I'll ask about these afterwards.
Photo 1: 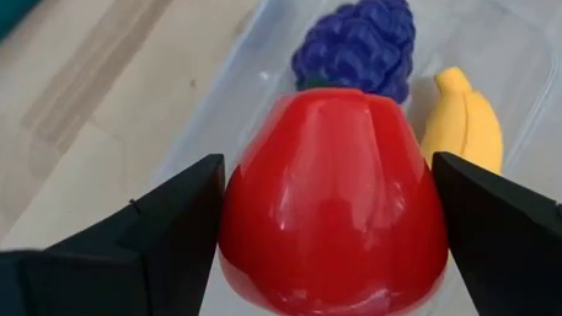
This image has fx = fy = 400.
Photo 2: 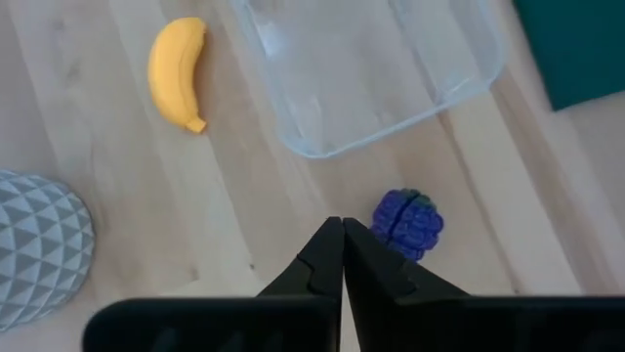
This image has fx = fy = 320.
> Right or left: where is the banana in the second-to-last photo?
right
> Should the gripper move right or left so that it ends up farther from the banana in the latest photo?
right
